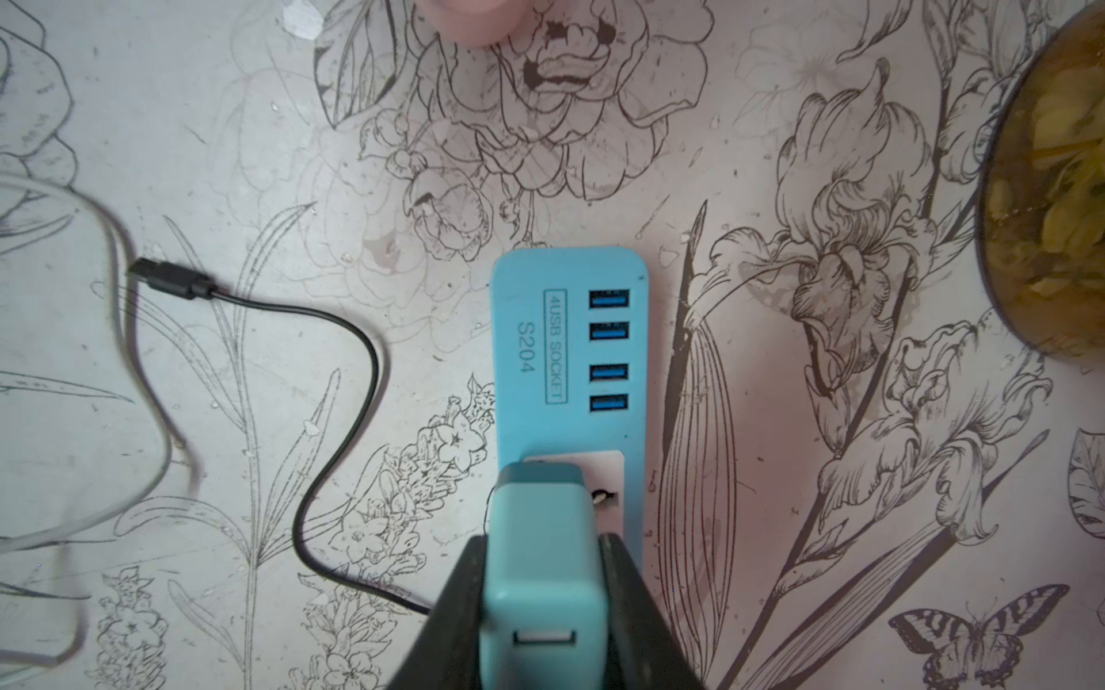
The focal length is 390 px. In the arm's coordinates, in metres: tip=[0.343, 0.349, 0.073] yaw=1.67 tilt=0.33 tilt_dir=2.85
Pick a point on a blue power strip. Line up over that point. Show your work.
Blue power strip: pixel (567, 357)
Spot straight below the gripper: (545, 559)
Offset right in the picture ~ 0.010 m
Offset up in the picture ~ 0.040 m
Picture right, in the arm's axes = (cos(yaw), sin(yaw)) = (cos(1.67), sin(1.67)) = (-0.099, 0.995)
Picture up, in the arm's axes = (-sin(yaw), cos(yaw)) = (-0.995, -0.099)
Move = offset right * picture right + offset up * picture up = 0.010 * (-0.099, 0.995) + 0.040 * (-0.995, -0.099) = (-0.041, 0.006) m
Target = tip + move = (0.343, 0.349) + (-0.041, 0.006) = (0.302, 0.355) m
Distance to move = sqrt((-0.041)**2 + 0.006**2) = 0.041 m
Lined up already (within 0.02 m)? 0.041 >= 0.02, so no
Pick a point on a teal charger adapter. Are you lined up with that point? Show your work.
Teal charger adapter: pixel (539, 525)
Spot straight below the gripper: (545, 559)
Offset right in the picture ~ -0.003 m
Offset up in the picture ~ 0.012 m
Picture right, in the arm's axes = (cos(yaw), sin(yaw)) = (cos(1.67), sin(1.67)) = (-0.099, 0.995)
Picture up, in the arm's axes = (-sin(yaw), cos(yaw)) = (-0.995, -0.099)
Move = offset right * picture right + offset up * picture up = -0.003 * (-0.099, 0.995) + 0.012 * (-0.995, -0.099) = (-0.012, -0.004) m
Target = tip + move = (0.343, 0.349) + (-0.012, -0.004) = (0.331, 0.345) m
Distance to move = sqrt((-0.012)**2 + (-0.004)**2) = 0.013 m
Lined up (within 0.02 m)? 0.013 < 0.02, so yes
